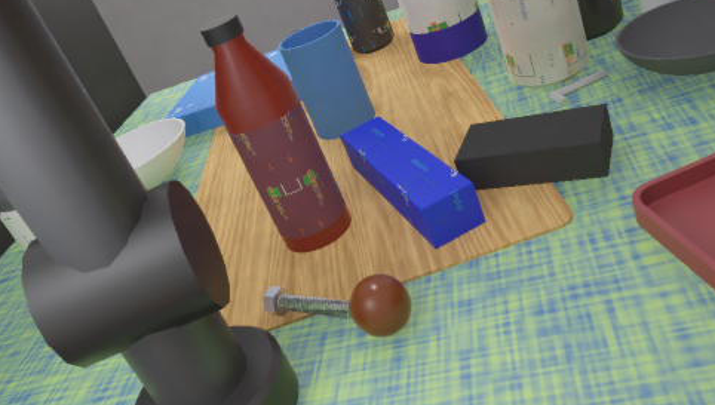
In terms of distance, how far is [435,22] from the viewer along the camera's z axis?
768mm

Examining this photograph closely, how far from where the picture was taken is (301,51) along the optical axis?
671 mm

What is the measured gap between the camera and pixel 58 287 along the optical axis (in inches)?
13.10

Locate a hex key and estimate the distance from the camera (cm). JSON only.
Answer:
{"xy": [577, 86], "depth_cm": 61.5}

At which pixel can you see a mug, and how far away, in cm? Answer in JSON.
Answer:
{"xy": [327, 79], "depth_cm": 68.6}

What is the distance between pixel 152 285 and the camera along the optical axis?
1.093 ft

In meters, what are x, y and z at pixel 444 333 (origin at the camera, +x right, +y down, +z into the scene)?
(0.053, 0.080, 0.420)

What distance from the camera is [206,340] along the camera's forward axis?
375 mm

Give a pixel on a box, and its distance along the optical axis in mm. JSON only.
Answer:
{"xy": [537, 149], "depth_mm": 493}

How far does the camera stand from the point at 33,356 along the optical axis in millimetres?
578

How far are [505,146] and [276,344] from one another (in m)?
0.230

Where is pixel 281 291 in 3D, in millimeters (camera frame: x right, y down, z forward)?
(-55, 64, 487)

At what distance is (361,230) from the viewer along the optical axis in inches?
21.60

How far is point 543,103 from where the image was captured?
0.623 meters
